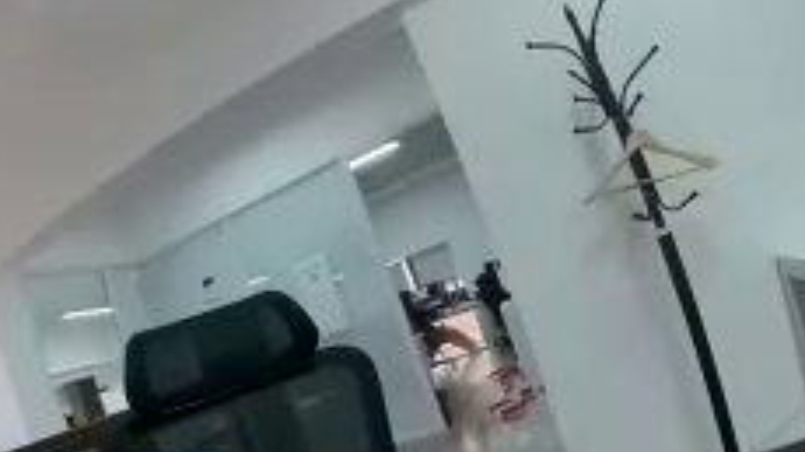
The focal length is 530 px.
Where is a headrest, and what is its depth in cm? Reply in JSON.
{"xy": [236, 348], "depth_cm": 96.0}
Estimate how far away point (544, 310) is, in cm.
188.8
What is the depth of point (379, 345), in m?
4.252
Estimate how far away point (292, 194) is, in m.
4.412
